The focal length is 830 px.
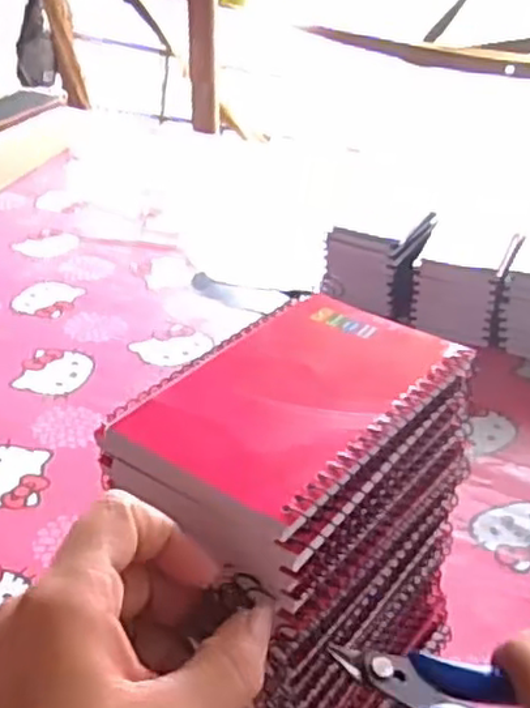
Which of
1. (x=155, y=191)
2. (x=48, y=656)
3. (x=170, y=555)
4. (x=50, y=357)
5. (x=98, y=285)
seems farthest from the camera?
(x=155, y=191)

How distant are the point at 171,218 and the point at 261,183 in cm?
29.7

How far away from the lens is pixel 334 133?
84.05 inches

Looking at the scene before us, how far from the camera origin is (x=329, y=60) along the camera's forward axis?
211.7 cm

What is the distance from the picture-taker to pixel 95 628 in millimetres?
225

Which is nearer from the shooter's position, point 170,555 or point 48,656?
point 48,656

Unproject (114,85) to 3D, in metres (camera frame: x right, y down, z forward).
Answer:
(-0.422, -0.751, 2.409)

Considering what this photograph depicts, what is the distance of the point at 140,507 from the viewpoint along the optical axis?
0.851ft

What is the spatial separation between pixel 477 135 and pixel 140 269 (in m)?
1.214

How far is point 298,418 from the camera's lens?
309 millimetres

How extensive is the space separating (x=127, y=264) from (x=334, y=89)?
126.7 cm

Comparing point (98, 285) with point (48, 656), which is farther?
point (98, 285)

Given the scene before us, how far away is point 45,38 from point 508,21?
42.70 inches

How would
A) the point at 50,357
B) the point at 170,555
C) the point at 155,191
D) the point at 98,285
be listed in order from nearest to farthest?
the point at 170,555 < the point at 50,357 < the point at 98,285 < the point at 155,191

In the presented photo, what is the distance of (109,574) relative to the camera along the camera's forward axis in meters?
0.239

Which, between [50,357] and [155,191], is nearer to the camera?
[50,357]

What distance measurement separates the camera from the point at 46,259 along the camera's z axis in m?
1.063

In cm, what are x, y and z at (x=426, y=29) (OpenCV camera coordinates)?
(37.5, -74.6, 196.4)

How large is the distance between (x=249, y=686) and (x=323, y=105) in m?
2.044

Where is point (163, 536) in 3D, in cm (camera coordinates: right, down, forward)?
(-3.2, 5.8, 26.3)

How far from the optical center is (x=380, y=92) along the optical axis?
2.088 m

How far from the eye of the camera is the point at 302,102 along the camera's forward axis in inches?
85.20

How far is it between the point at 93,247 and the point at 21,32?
115.6cm
